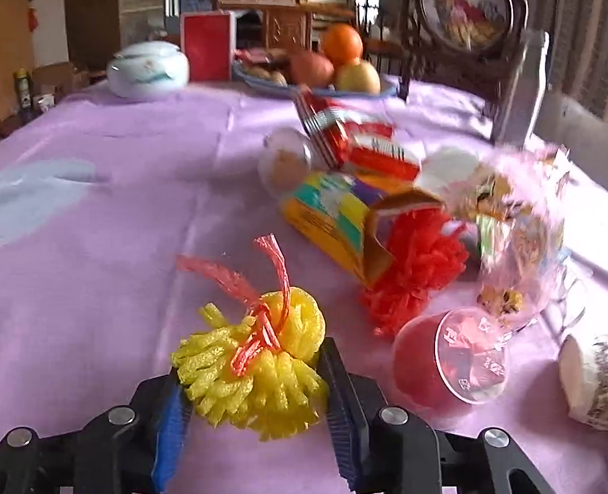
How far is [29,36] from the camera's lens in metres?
1.528

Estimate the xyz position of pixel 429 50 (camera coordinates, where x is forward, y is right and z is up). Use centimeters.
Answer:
(58.5, 25.8, 38.7)

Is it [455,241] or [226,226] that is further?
[226,226]

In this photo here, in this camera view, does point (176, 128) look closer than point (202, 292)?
No

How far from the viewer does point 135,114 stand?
412 millimetres

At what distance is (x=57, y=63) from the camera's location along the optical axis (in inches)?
65.33

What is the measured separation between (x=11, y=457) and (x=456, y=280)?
236mm

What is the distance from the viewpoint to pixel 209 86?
552 mm

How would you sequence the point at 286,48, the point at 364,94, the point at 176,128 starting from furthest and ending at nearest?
1. the point at 286,48
2. the point at 364,94
3. the point at 176,128

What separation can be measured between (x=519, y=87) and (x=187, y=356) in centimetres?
59.3

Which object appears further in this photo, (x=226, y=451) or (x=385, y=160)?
(x=385, y=160)

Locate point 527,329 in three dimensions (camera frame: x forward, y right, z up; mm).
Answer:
(189, 147, -51)

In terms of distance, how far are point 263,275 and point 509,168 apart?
152 millimetres

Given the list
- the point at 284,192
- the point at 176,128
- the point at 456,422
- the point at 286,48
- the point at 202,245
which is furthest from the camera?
the point at 286,48

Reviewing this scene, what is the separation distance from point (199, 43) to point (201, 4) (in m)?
4.886

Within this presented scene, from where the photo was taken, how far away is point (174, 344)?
0.153 m

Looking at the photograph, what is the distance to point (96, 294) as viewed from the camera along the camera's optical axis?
0.169 meters

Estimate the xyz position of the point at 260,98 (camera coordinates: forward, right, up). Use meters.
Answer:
(0.507, -0.062, 0.232)

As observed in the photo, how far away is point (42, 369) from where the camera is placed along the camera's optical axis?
124 mm

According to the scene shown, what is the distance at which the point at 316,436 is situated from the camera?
125 mm

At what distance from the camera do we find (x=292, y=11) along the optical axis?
108.2 cm

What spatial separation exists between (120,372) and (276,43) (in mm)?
1301

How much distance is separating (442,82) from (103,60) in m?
2.234
